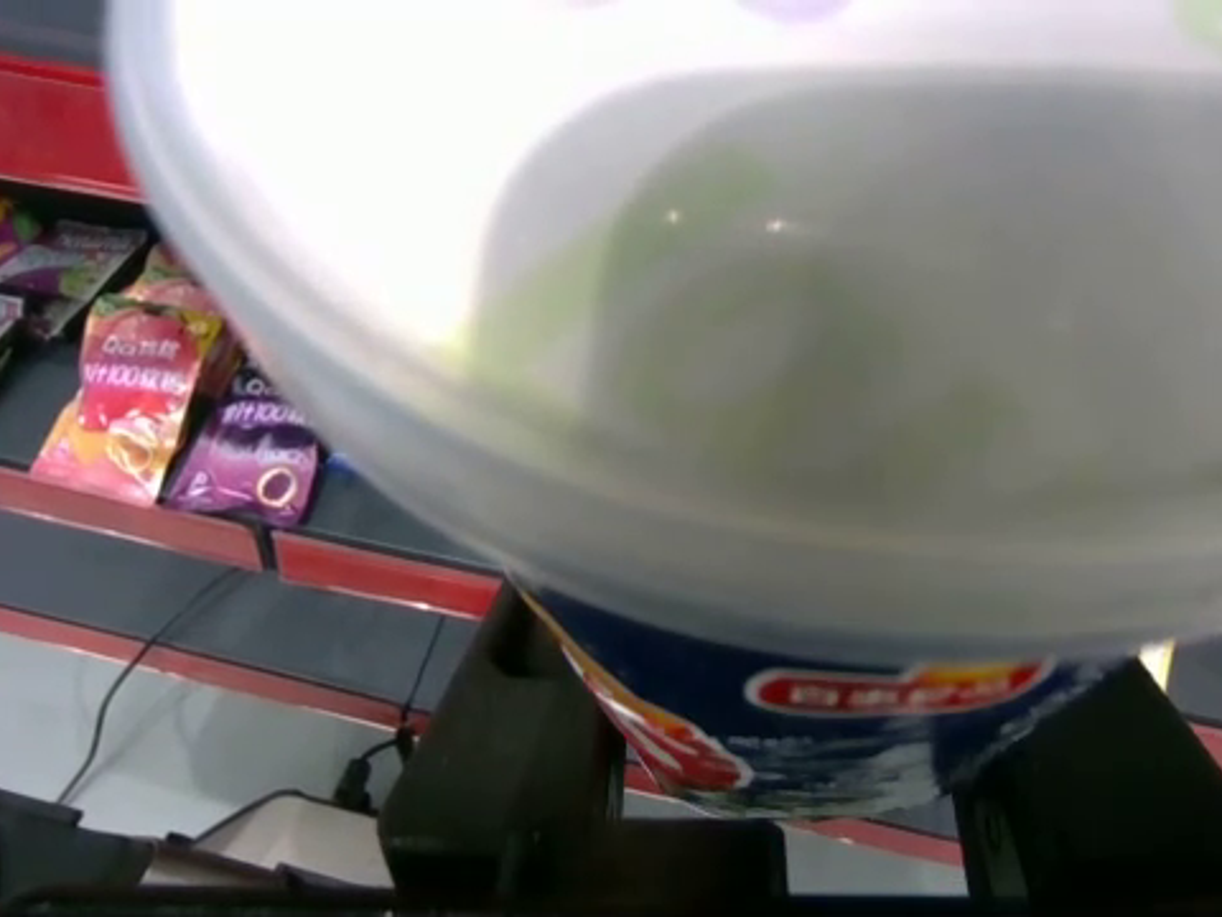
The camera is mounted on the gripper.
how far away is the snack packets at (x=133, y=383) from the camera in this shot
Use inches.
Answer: roughly 27in
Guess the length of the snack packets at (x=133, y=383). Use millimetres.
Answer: roughly 160mm
